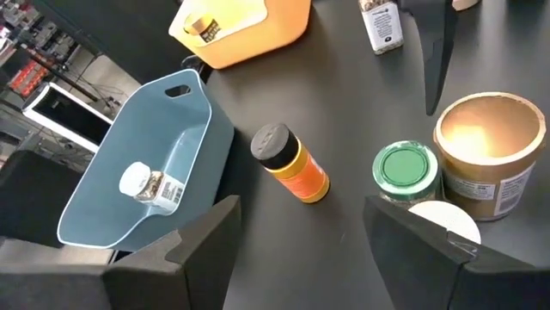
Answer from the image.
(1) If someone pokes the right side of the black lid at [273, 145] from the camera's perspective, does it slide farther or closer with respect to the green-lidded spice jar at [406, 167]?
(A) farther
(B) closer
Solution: (A) farther
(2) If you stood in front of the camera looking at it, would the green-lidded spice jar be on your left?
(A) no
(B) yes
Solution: (B) yes
